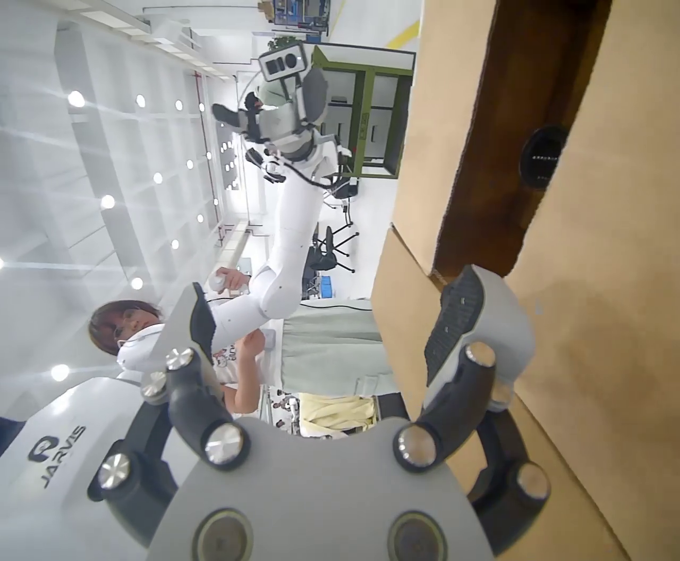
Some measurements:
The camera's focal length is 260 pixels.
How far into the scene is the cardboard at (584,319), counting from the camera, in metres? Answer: 0.089 metres.
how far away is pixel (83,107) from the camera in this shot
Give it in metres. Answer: 3.372 metres.
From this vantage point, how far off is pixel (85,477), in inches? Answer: 10.2 inches.
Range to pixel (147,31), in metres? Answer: 3.736 metres.
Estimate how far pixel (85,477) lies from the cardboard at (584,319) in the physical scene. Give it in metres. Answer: 0.460 metres.
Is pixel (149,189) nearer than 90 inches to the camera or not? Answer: No.
